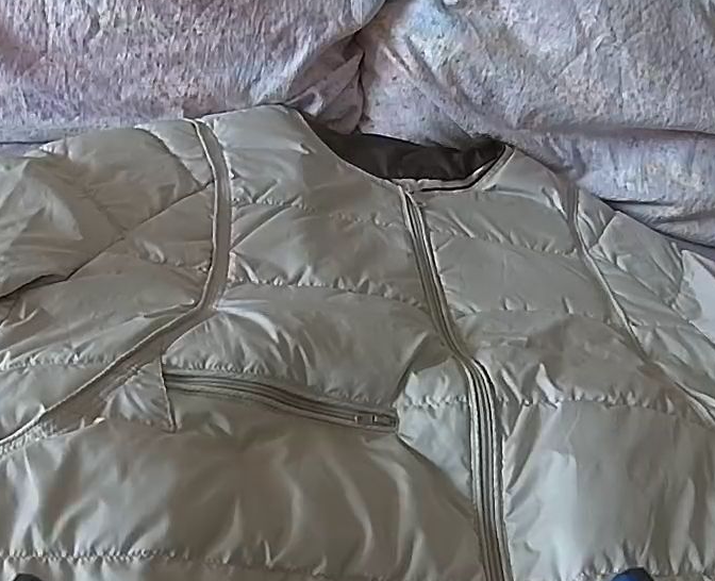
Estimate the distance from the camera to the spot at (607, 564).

0.260 m.

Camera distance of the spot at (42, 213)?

0.367 m.

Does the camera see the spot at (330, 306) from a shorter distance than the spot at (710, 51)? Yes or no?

Yes.

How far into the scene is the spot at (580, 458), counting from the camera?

0.297 m.

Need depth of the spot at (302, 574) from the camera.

0.235 m.

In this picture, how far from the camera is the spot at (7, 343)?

0.292 m.

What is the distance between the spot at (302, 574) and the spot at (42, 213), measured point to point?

0.270 m.

